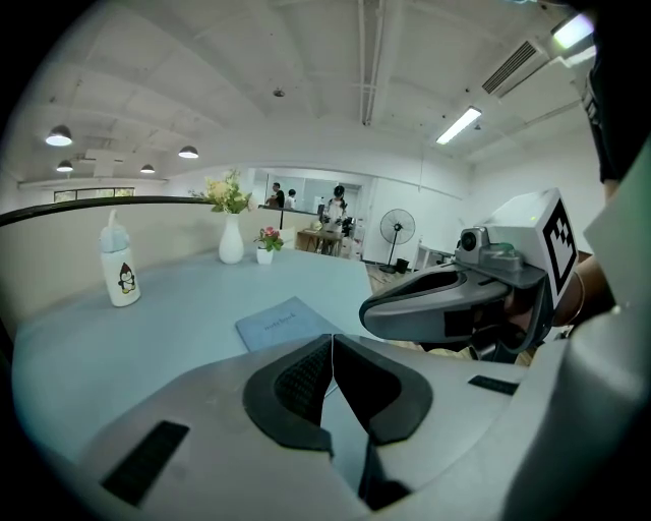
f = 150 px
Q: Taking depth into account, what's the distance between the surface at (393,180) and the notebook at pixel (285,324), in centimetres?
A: 388.5 centimetres
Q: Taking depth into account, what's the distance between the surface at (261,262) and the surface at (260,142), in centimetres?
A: 430.2 centimetres
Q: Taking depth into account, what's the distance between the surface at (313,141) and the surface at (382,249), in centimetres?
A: 313.5 centimetres
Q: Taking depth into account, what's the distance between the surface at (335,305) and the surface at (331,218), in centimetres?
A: 279.5 centimetres
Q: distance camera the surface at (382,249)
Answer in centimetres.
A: 361.8 centimetres
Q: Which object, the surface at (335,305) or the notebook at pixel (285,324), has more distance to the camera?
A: the surface at (335,305)
